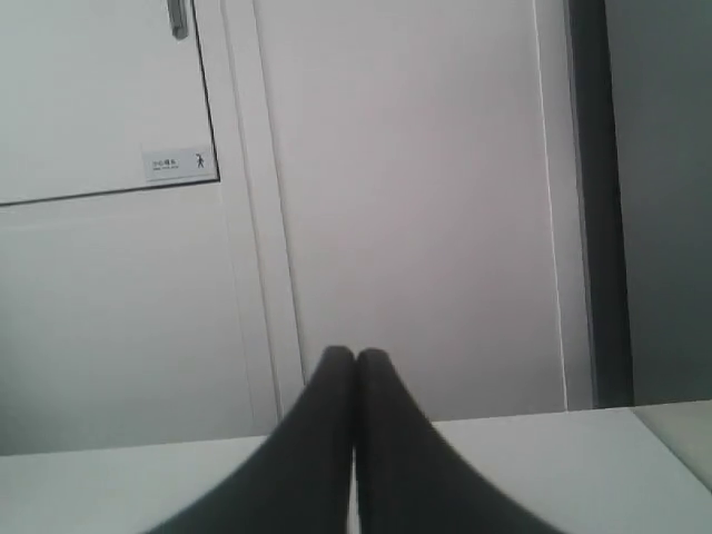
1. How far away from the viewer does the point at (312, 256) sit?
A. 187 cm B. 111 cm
B
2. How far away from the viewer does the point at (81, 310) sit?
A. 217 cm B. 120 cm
B
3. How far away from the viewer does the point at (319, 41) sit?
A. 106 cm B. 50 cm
A
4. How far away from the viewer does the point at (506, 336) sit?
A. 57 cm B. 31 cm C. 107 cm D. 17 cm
C
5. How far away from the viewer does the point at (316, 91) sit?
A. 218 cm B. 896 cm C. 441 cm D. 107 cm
D
